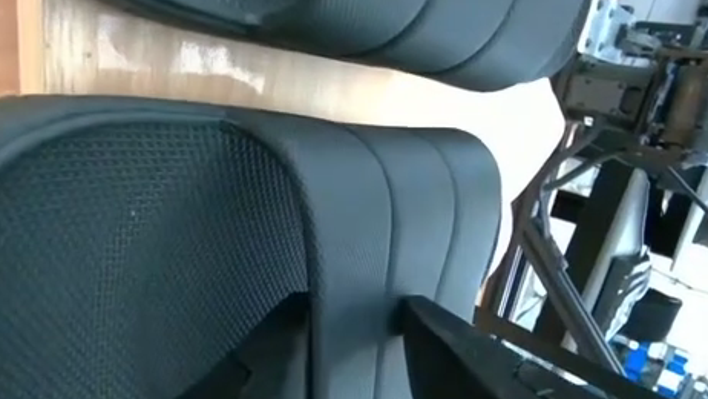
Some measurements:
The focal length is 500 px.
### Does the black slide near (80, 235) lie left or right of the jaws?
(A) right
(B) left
B

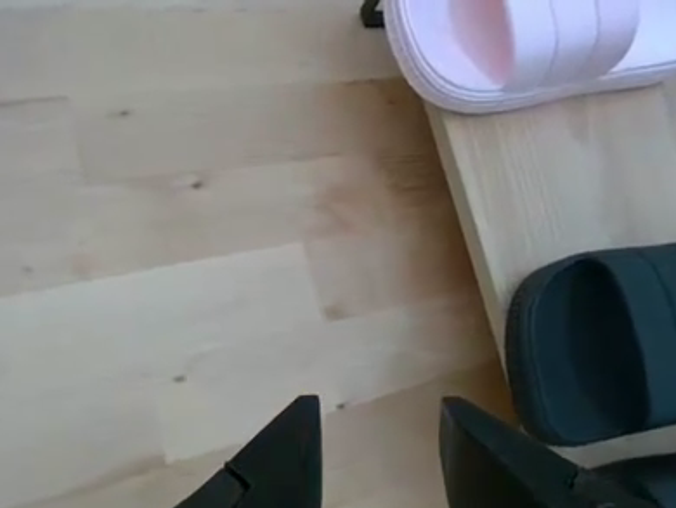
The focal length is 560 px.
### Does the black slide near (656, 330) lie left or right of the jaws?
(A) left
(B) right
B

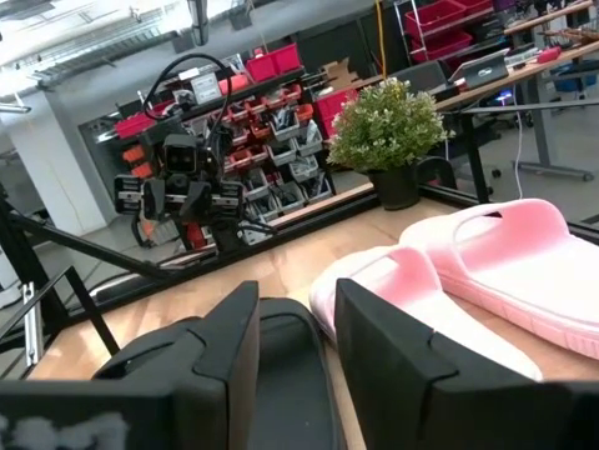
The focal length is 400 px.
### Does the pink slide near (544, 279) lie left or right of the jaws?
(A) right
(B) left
A

